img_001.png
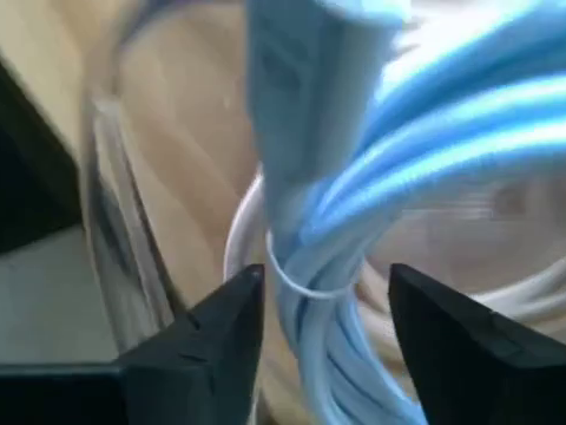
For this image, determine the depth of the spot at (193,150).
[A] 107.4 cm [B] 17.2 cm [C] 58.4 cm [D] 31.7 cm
[B]
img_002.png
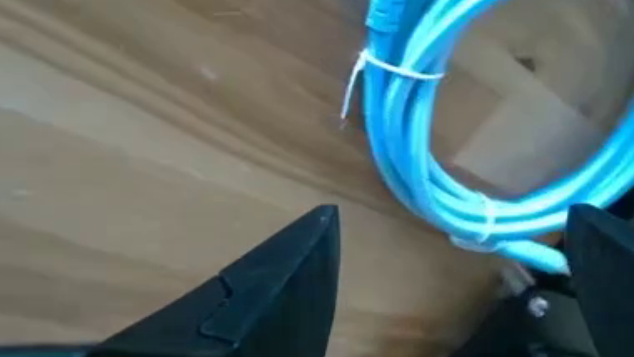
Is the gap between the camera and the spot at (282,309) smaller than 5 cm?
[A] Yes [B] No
[B]
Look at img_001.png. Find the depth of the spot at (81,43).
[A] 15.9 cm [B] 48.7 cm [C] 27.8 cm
[A]
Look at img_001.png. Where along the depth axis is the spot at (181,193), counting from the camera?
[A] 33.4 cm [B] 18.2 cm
[B]
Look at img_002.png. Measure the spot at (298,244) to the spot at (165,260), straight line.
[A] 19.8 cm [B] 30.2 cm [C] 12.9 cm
[C]
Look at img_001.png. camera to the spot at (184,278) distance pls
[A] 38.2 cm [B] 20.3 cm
[B]
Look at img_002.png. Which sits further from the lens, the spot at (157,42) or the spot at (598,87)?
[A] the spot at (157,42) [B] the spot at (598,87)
[B]
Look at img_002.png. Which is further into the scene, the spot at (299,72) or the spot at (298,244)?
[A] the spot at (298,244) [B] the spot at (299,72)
[B]
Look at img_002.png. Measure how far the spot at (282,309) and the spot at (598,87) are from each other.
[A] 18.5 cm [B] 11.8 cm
[A]
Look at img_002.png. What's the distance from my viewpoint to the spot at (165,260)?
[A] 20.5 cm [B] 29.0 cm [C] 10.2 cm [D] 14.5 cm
[A]
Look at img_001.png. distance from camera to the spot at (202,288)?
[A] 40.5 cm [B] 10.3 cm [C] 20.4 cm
[C]
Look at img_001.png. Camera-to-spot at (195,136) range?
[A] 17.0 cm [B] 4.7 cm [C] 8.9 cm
[A]
